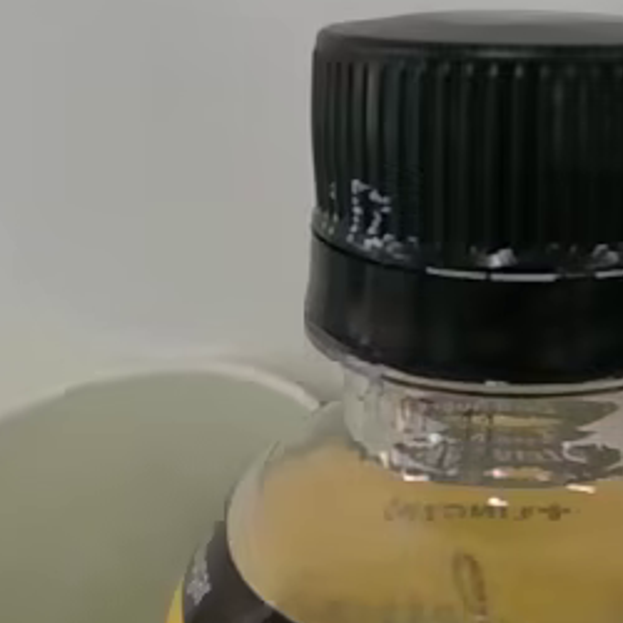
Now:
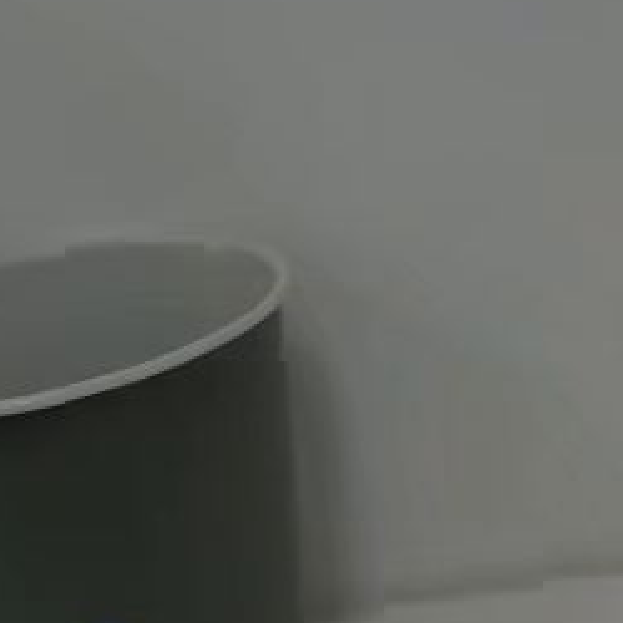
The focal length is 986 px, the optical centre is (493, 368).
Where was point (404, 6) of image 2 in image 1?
out of view
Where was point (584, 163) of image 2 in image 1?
out of view
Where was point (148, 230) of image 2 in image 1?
out of view
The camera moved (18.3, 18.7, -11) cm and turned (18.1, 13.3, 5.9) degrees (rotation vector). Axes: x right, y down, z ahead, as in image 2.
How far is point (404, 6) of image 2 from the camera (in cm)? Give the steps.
In image 1: out of view, so can't triangulate
Depth by eye ~ 45.6 cm
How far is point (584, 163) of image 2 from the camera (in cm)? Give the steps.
In image 1: out of view, so can't triangulate
Depth by eye ~ 49.3 cm
